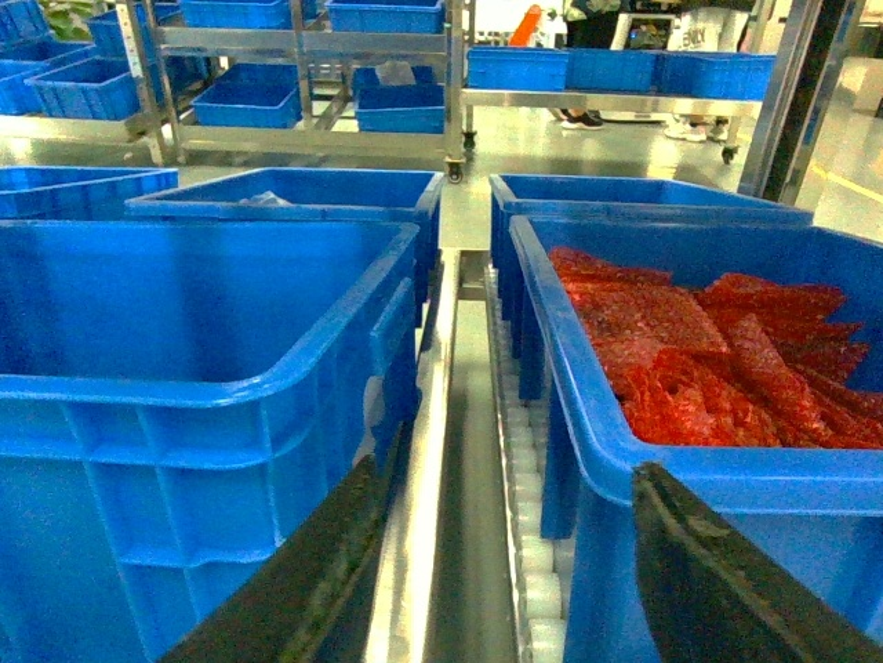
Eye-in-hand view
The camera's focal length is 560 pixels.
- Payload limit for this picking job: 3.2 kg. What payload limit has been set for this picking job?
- The payload limit for this job is 3.2 kg.
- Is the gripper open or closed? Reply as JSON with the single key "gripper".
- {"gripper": "open"}
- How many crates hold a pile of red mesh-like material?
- Just one
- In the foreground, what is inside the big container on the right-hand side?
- Red, mesh-like bundles are in the blue crate on the right.
- Say whether the neighbour crate seen at [787, 484] is left of the gripper.
- Nope.
